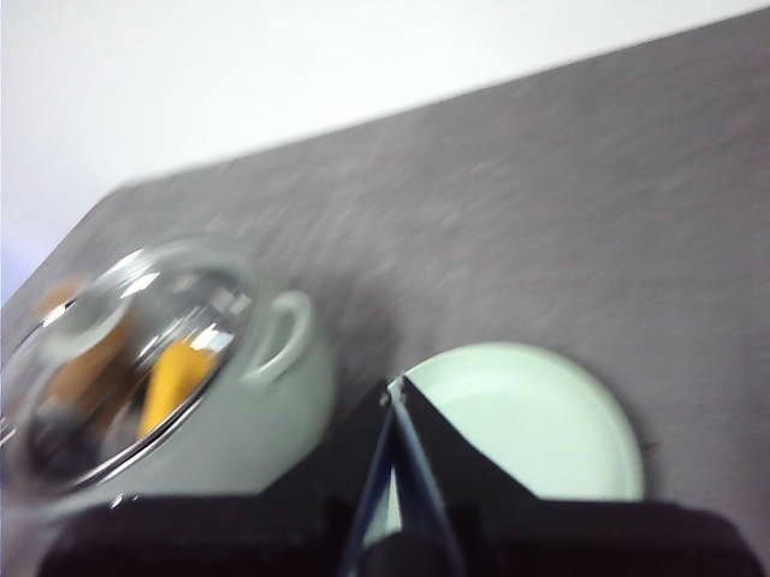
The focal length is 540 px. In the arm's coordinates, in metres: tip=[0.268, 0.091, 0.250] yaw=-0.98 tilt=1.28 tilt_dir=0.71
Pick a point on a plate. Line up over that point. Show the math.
Plate: at (529, 426)
Going straight down, the gripper lands: below the image
Offset right in the image ≈ 0.013 m
Offset up in the image ≈ 0.141 m
Image right, in the arm's axes = (cos(yaw), sin(yaw)) = (cos(-0.98), sin(-0.98)) = (0.557, -0.830)
Image up, in the arm's axes = (-sin(yaw), cos(yaw)) = (0.830, 0.557)
Move = offset right × image right + offset up × image up = 0.013 × (0.557, -0.830) + 0.141 × (0.830, 0.557) = (0.124, 0.068) m
Goal = tip + move = (0.268, 0.091) + (0.124, 0.068) = (0.392, 0.159) m
Length of the move = √(0.124² + 0.068²) = 0.141 m
Lined up before moving (within 0.02 m)? 0.141 ≥ 0.02, so no
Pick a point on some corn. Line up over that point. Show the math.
Corn: at (175, 379)
Going straight down, the gripper lands: below the image
Offset right in the image ≈ -0.253 m
Offset up in the image ≈ 0.210 m
Image right, in the arm's axes = (cos(yaw), sin(yaw)) = (cos(-0.98), sin(-0.98)) = (0.557, -0.830)
Image up, in the arm's axes = (-sin(yaw), cos(yaw)) = (0.830, 0.557)
Move = offset right × image right + offset up × image up = -0.253 × (0.557, -0.830) + 0.210 × (0.830, 0.557) = (0.033, 0.327) m
Goal = tip + move = (0.268, 0.091) + (0.033, 0.327) = (0.301, 0.418) m
Length of the move = √(0.033² + 0.327²) = 0.329 m
Lined up before moving (within 0.02 m)? 0.329 ≥ 0.02, so no
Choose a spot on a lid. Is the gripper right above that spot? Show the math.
Lid: at (122, 362)
Going straight down, the gripper lands: below the image
Offset right in the image ≈ -0.322 m
Offset up in the image ≈ 0.250 m
Image right, in the arm's axes = (cos(yaw), sin(yaw)) = (cos(-0.98), sin(-0.98)) = (0.557, -0.830)
Image up, in the arm's axes = (-sin(yaw), cos(yaw)) = (0.830, 0.557)
Move = offset right × image right + offset up × image up = -0.322 × (0.557, -0.830) + 0.250 × (0.830, 0.557) = (0.028, 0.407) m
Goal = tip + move = (0.268, 0.091) + (0.028, 0.407) = (0.296, 0.498) m
Length of the move = √(0.028² + 0.407²) = 0.408 m
Lined up (within 0.02 m)? 0.408 ≥ 0.02, so no
